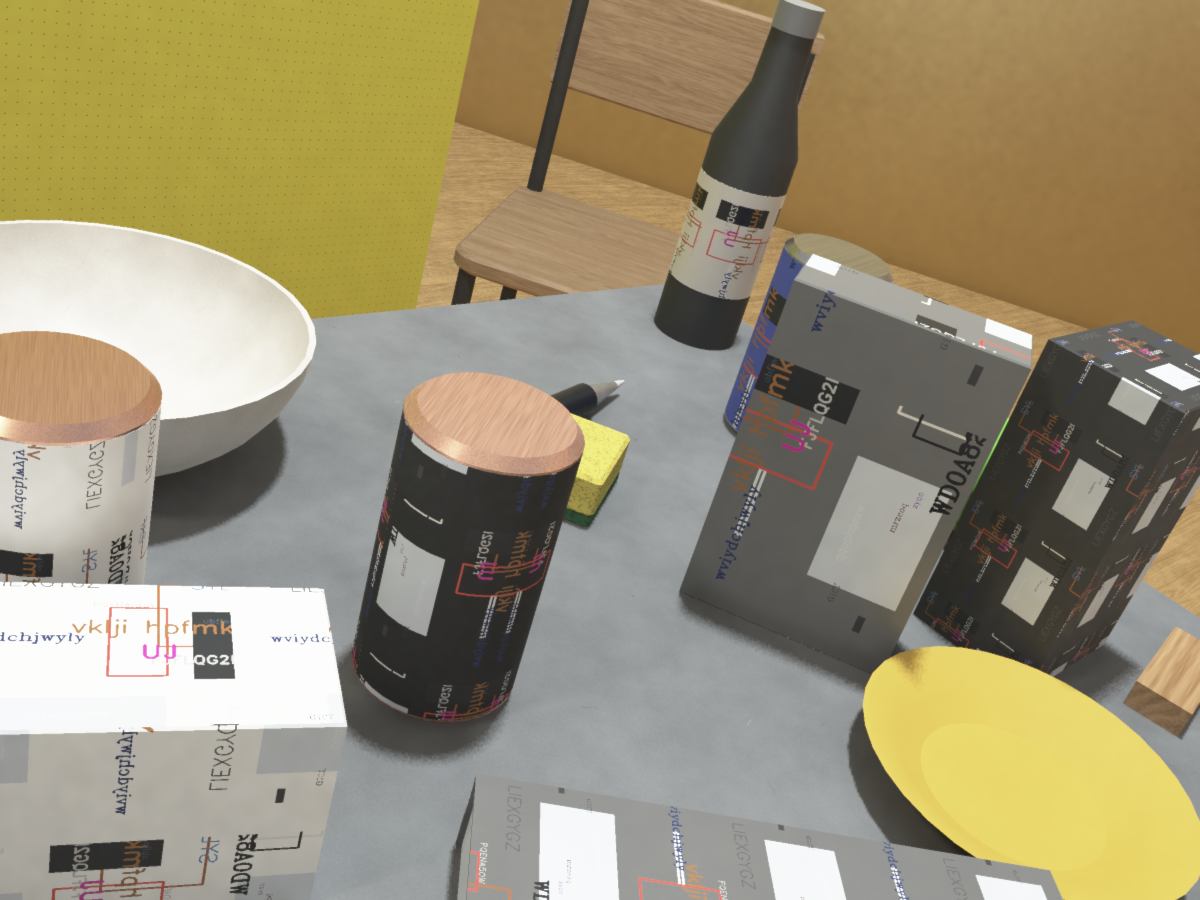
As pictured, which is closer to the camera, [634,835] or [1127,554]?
[634,835]

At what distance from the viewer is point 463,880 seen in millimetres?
389

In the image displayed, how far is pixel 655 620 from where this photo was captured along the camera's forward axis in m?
0.56

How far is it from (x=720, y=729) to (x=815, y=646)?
8.6 centimetres

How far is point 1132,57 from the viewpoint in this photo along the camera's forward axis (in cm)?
351.1

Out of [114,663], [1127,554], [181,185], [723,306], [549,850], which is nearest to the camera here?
[114,663]

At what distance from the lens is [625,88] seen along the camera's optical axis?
2032 mm

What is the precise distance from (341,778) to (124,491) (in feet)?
0.42

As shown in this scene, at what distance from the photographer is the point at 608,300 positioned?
2.863ft

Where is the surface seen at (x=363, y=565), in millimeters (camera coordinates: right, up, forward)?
(-105, -51, 533)

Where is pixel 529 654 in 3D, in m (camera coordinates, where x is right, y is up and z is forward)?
(-0.030, -0.087, 0.511)

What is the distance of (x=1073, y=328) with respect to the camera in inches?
151.42

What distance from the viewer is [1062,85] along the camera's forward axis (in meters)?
3.58

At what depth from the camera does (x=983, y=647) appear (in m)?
0.59

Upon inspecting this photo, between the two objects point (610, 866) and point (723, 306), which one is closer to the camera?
point (610, 866)

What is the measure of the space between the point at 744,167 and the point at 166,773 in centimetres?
56.4

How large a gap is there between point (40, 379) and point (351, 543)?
195mm
